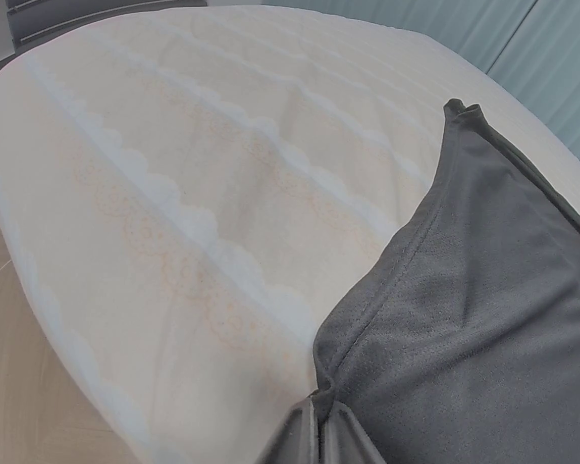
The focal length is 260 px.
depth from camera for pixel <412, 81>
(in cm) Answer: Pixel <412, 81> sits about 33.3 cm away.
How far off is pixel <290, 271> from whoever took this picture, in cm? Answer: Its depth is about 11.3 cm.
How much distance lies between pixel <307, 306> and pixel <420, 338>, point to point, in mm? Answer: That's roughly 51 mm.
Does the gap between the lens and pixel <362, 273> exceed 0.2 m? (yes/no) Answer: No
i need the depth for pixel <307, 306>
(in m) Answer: Its depth is about 0.106 m.
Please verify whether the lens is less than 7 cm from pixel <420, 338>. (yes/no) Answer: No
